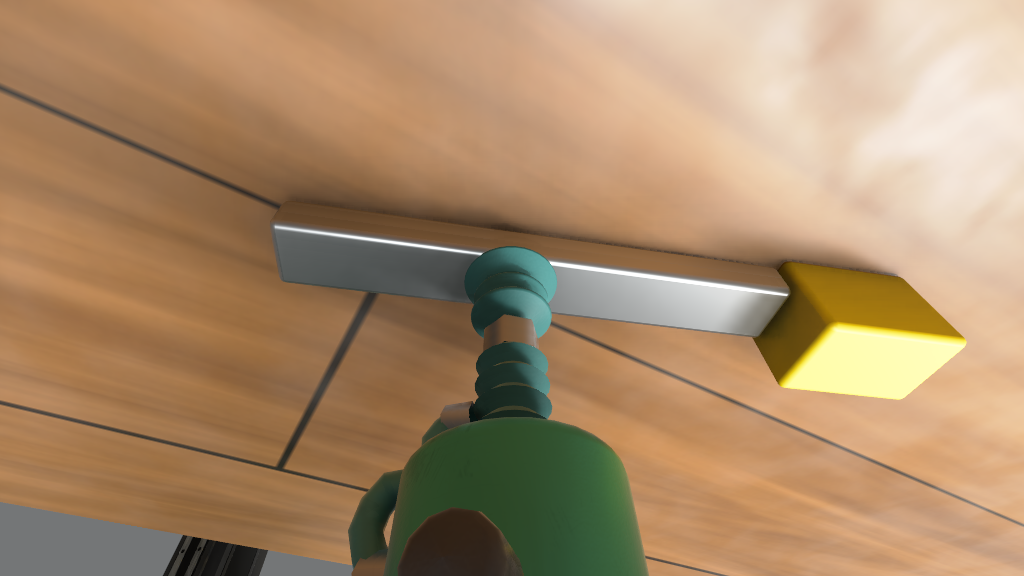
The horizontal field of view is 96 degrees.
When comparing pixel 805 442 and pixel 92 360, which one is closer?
pixel 92 360

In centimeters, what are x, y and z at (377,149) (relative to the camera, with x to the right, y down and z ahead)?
(-3.3, -3.4, 11.2)

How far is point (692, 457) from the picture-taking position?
0.684ft

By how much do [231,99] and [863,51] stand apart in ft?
0.455

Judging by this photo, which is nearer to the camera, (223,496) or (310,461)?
(310,461)

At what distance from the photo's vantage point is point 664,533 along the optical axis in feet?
0.862

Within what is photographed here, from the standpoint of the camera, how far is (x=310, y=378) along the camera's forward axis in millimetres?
168

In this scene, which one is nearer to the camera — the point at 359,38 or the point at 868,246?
the point at 359,38

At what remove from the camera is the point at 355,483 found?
8.65 inches

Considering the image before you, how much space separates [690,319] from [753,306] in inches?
0.69

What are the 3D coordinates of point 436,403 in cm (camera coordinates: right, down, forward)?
(-2.9, 4.5, 17.9)

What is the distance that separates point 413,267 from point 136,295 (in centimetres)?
9.2

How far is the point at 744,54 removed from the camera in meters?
0.099

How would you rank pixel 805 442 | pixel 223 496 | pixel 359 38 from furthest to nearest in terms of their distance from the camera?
pixel 223 496
pixel 805 442
pixel 359 38

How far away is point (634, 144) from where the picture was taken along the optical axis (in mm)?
112

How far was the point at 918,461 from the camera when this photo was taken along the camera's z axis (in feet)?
0.701

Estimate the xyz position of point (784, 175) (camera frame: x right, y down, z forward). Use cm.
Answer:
(7.0, -2.9, 11.8)

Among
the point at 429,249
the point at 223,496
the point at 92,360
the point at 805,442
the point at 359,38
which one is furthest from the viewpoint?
the point at 223,496

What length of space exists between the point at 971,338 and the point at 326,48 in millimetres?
218

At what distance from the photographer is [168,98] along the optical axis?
0.104 meters

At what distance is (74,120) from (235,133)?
0.117 ft

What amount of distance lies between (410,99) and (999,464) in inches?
11.89

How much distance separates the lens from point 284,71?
0.329 feet
